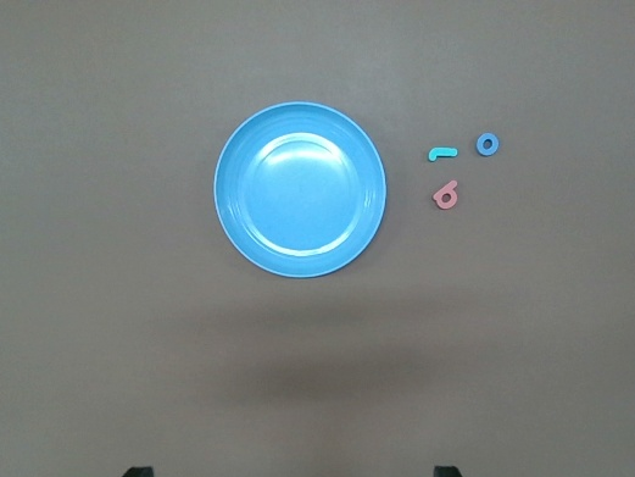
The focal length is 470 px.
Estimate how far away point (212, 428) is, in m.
0.640
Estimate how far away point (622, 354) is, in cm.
60.6
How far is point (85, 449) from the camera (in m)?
0.651
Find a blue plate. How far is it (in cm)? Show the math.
Location: (299, 182)
Edge pixels: (300, 103), (300, 277)
Apparent size = 277 - 103 = 174 px
Actual size ≈ 19.8 cm
Depth = focal length * actual size / apparent size = 470 * 19.8 / 174 = 53.5 cm
